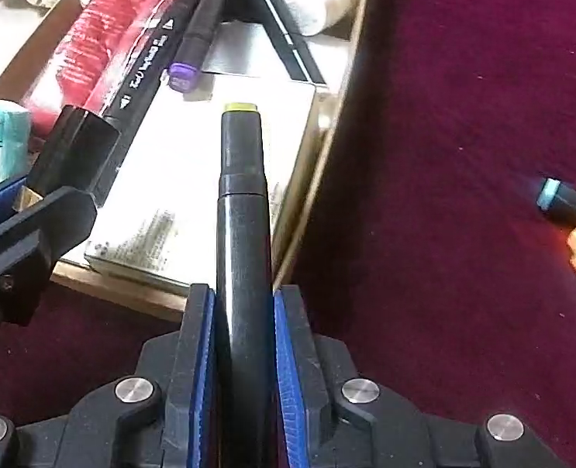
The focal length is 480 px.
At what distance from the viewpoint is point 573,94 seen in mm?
231

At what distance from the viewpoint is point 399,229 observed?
0.692 feet

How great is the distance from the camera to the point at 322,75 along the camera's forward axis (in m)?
0.24

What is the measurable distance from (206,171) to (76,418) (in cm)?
12.6

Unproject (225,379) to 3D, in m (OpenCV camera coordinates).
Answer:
(-0.014, 0.035, 0.111)

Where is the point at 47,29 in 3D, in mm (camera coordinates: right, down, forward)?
(-163, -137, 272)

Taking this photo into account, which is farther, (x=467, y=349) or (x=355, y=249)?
(x=355, y=249)

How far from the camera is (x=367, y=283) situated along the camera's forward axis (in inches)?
7.94

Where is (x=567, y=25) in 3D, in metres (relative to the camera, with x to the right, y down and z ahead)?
(0.193, -0.130, 0.257)

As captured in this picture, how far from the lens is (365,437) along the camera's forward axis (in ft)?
0.26

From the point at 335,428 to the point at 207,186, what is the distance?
0.12 m

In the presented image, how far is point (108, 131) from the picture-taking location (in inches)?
5.56

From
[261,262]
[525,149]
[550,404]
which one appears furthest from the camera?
[525,149]

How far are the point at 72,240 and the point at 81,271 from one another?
0.05 meters

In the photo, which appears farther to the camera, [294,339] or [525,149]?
[525,149]

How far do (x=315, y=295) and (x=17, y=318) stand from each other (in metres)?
0.12

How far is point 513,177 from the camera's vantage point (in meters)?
0.21

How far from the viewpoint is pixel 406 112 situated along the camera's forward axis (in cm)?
24.2

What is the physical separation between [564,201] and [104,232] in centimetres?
19.6

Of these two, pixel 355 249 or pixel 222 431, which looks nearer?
pixel 222 431

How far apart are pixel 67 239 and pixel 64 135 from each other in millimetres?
32

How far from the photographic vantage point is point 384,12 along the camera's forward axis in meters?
0.28

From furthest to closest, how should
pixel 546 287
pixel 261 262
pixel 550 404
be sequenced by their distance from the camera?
pixel 546 287
pixel 550 404
pixel 261 262
